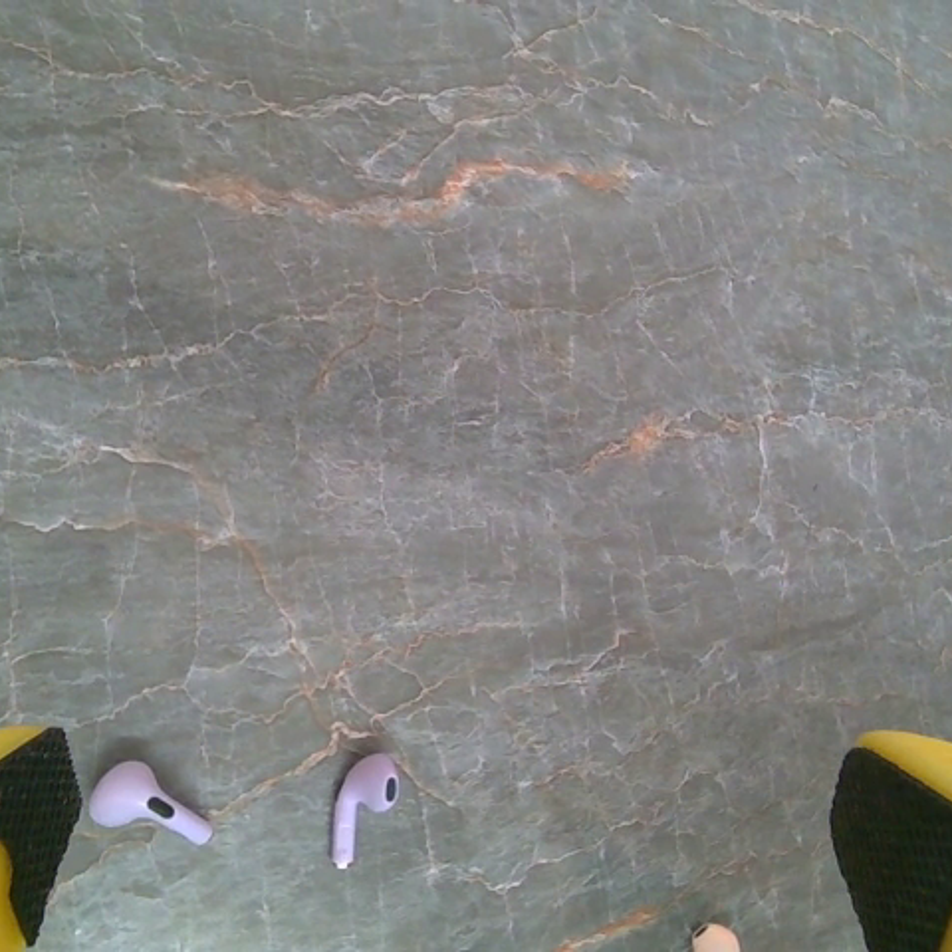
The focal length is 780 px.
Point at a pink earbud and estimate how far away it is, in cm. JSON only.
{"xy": [371, 784], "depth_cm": 21.9}
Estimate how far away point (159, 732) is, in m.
0.207
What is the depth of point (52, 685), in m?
0.197
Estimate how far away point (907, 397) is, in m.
0.364
